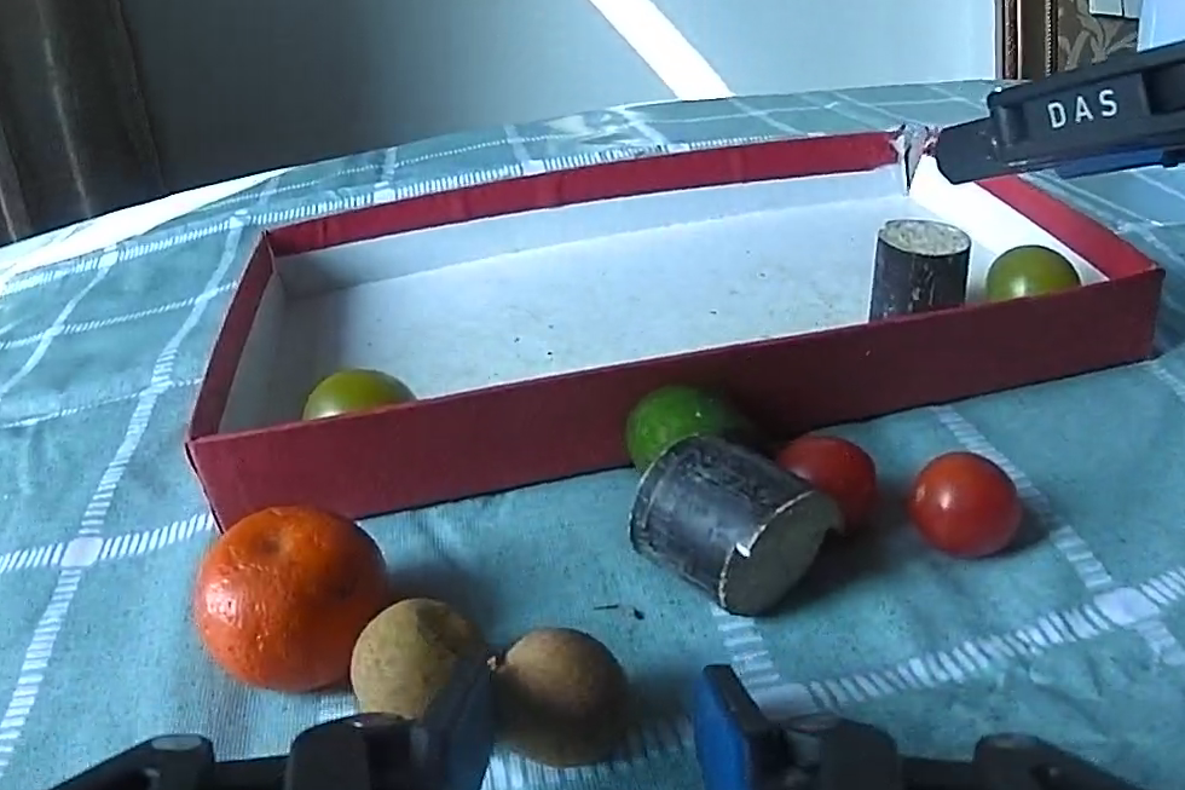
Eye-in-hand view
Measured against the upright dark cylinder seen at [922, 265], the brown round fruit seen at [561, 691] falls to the left in the image.
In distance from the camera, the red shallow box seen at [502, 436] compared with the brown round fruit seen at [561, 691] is farther.
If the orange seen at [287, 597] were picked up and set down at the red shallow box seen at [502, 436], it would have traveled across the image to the right.
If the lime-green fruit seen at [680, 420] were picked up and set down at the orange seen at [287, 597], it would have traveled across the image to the left.
